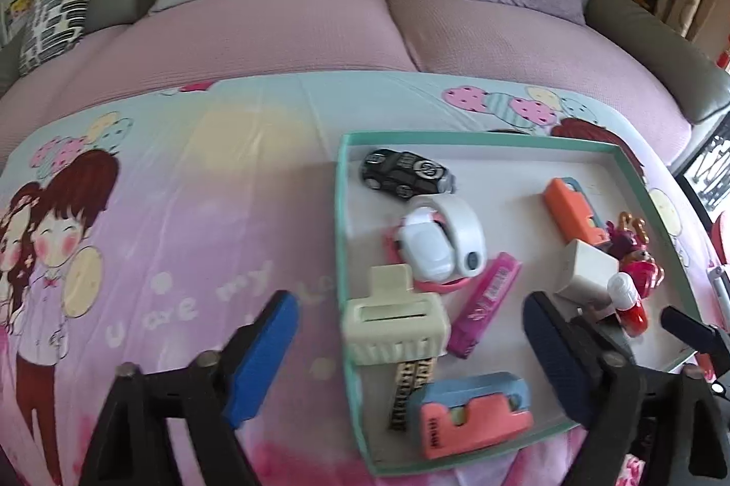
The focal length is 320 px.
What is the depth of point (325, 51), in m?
0.395
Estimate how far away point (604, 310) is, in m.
0.187
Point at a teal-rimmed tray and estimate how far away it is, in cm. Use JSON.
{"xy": [341, 246], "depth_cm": 18.4}
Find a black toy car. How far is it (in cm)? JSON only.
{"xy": [406, 172], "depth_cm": 22.4}
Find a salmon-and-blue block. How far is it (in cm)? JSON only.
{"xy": [473, 413], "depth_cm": 13.4}
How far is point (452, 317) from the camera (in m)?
0.192
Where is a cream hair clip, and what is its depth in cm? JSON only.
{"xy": [391, 327], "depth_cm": 14.4}
